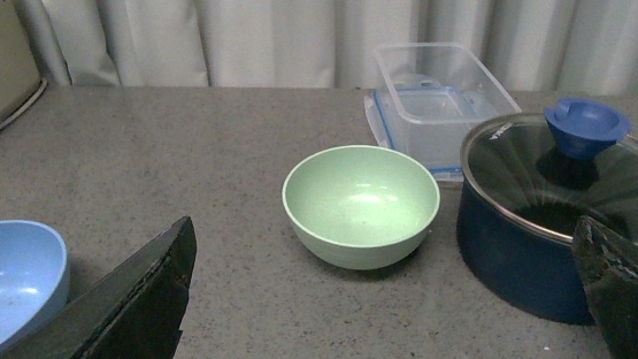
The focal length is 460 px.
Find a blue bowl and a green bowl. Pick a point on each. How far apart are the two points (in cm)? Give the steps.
Blue bowl: at (20, 269), depth ≈ 37.9 cm
Green bowl: at (362, 205), depth ≈ 45.5 cm
Gap in the image plane ≈ 29.3 cm
Depth gap = 45.5 − 37.9 = 7.6 cm
Total distance = √(gap in the image plane² + depth gap²) = √(29.3² + 7.6²) = 30.3 cm
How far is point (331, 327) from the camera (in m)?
0.35
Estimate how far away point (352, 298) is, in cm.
37.4
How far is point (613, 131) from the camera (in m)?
0.33
